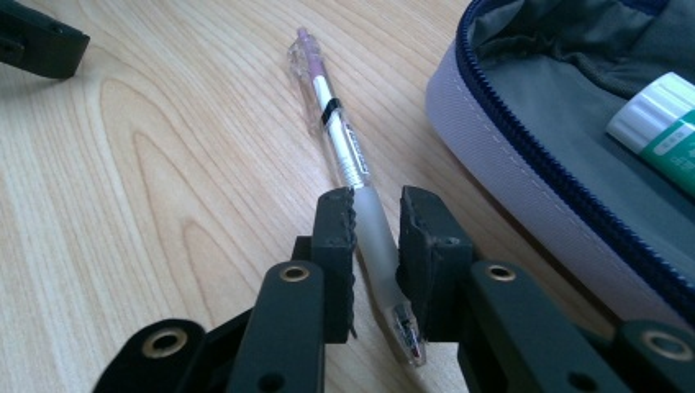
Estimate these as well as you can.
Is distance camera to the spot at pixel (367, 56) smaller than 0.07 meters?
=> no
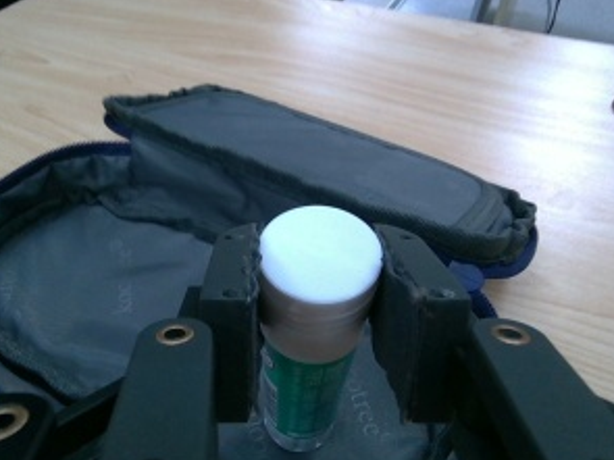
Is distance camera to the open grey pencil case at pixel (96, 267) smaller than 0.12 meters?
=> no
